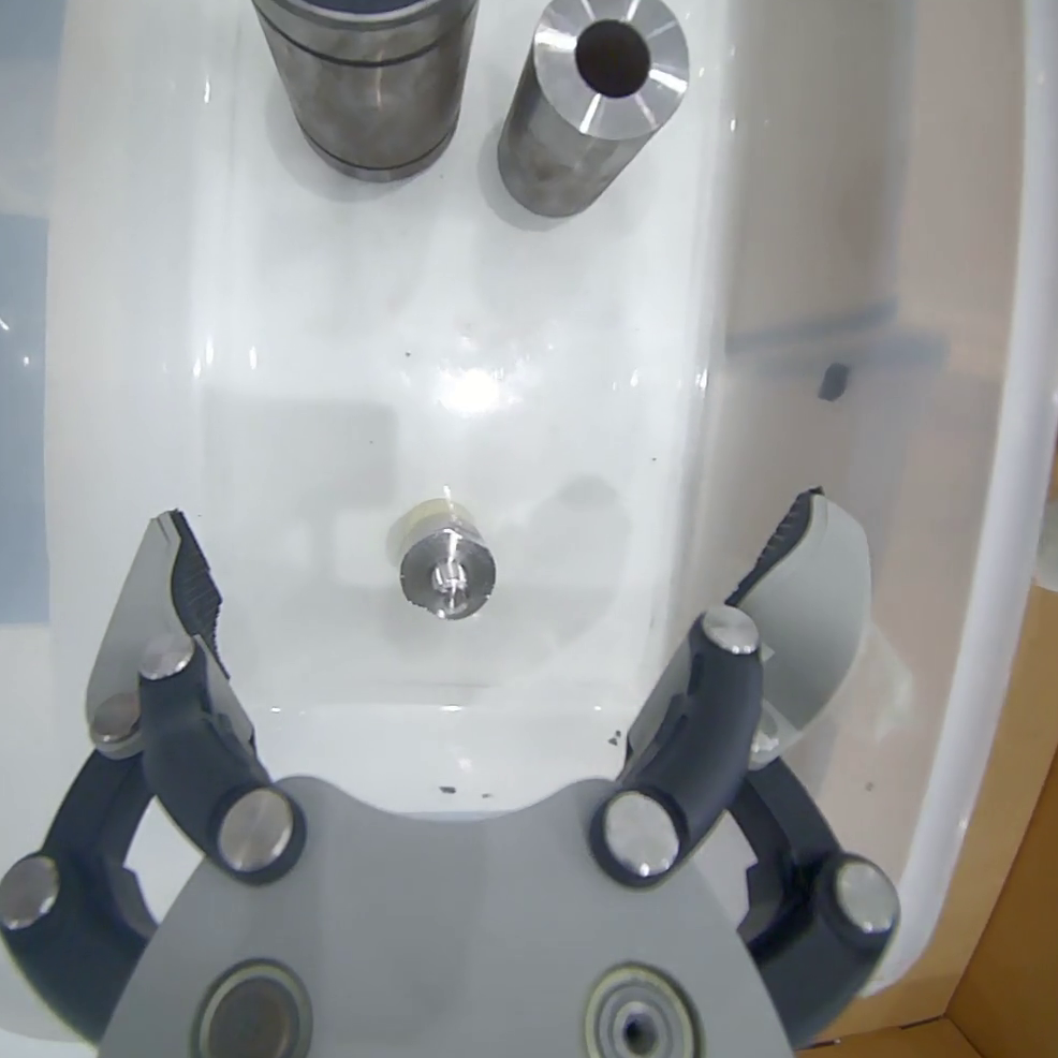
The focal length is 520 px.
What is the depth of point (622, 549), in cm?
18.7
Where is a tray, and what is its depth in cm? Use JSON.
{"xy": [985, 470], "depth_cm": 9.1}
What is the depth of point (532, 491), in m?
0.180
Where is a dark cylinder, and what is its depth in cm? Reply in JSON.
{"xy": [372, 49], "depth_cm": 10.0}
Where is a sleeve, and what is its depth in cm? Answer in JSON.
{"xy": [590, 104], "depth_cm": 11.6}
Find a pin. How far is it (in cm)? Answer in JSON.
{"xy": [446, 574], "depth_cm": 13.0}
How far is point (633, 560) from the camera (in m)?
0.188
